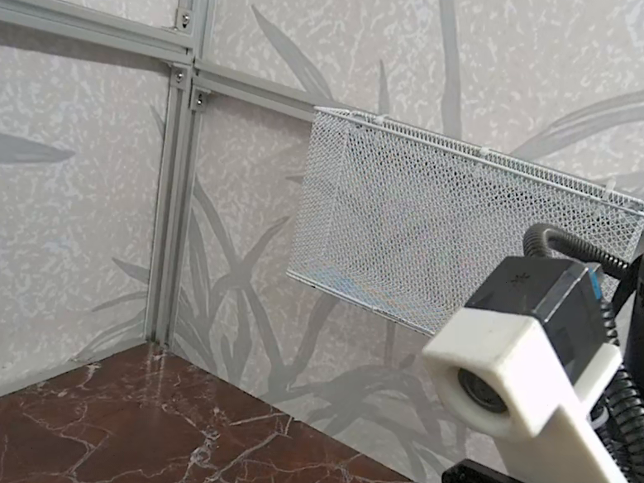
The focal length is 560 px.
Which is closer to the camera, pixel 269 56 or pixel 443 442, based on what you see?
pixel 443 442

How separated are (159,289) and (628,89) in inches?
26.44

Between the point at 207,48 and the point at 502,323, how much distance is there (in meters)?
0.744

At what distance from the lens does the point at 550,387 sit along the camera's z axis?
0.143 metres

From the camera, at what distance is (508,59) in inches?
24.83

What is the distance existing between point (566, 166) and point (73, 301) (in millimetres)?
636

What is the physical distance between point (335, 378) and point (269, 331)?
120mm

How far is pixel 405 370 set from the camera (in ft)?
2.371

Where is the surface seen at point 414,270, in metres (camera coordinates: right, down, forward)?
(0.114, 0.036, 0.666)

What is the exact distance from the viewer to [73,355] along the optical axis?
0.783 metres

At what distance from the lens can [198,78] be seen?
80.1 centimetres

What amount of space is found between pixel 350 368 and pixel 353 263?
0.502 feet

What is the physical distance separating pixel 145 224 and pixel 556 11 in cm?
58.9

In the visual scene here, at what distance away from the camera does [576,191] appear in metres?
0.570

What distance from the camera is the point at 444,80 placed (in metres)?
0.667

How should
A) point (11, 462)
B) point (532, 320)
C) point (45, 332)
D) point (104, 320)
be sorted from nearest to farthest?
point (532, 320), point (11, 462), point (45, 332), point (104, 320)

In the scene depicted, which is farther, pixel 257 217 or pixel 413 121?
pixel 257 217

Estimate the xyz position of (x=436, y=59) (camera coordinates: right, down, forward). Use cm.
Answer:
(13.5, -19.0, 67.0)

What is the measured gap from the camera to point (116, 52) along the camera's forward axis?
0.730 metres

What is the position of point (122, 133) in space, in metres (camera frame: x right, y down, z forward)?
(-0.249, -0.121, 0.770)

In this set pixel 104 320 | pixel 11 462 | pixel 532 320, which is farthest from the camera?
pixel 104 320

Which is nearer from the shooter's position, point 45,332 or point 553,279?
point 553,279

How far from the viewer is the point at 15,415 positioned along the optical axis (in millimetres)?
622
